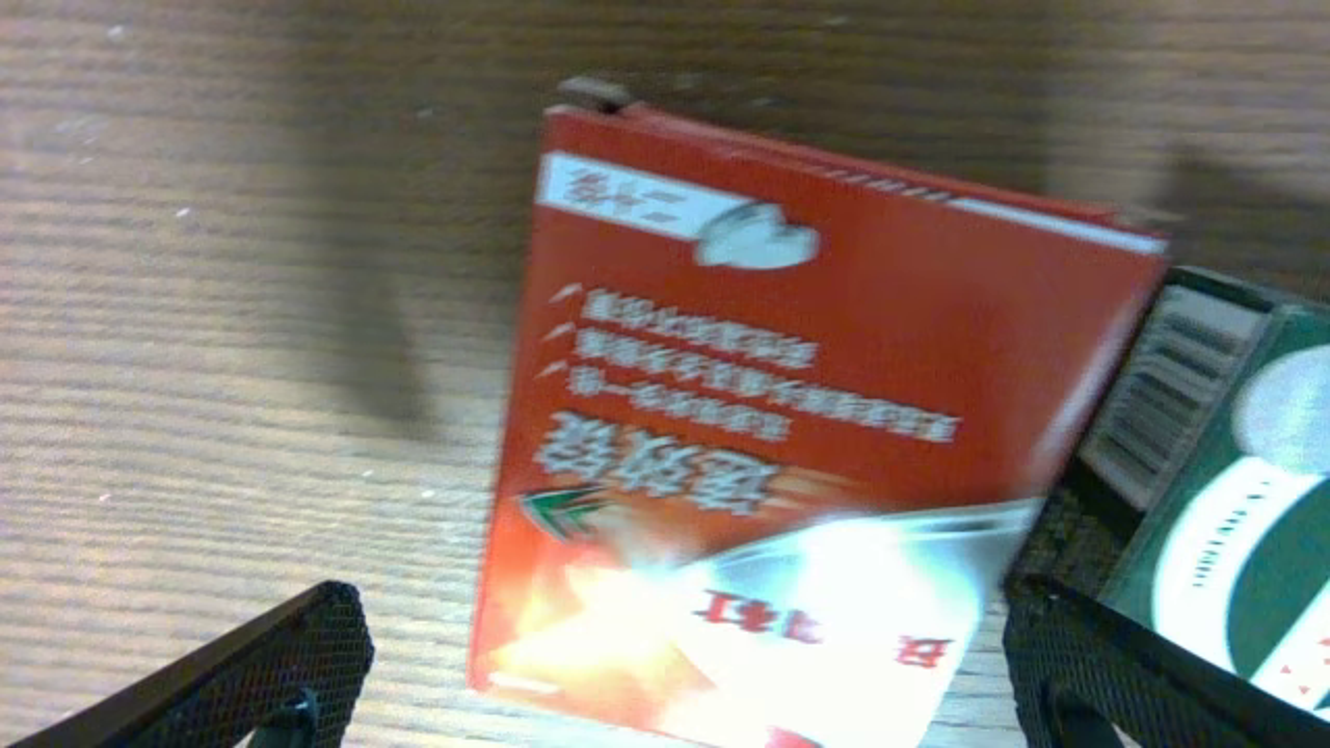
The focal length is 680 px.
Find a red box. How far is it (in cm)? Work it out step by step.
Position in the image: (828, 329)
Opposite edges: (514, 388), (1035, 505)
Apparent size = √((1035 − 514)² + (505 − 388)²) = 534 px
Physical size ≈ 6.7 cm
Depth = focal length × physical size / apparent size = 680 × 6.7 / 534 = 8.5 cm
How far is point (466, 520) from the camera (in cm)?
12.8
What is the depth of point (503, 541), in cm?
9.3
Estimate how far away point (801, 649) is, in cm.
9.6
